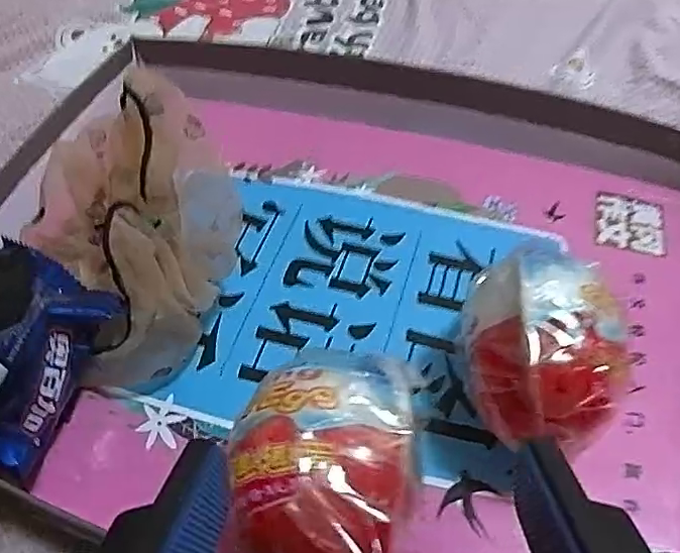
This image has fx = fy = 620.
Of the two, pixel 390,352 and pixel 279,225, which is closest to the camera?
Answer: Pixel 390,352, by the look of it.
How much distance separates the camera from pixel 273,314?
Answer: About 220 mm.
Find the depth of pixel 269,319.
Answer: Roughly 218 mm from the viewpoint.
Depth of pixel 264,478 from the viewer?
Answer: Depth: 133 mm.
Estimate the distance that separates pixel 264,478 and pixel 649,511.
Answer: Approximately 120 mm.
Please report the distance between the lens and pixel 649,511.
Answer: The camera is 166 mm from pixel 649,511.
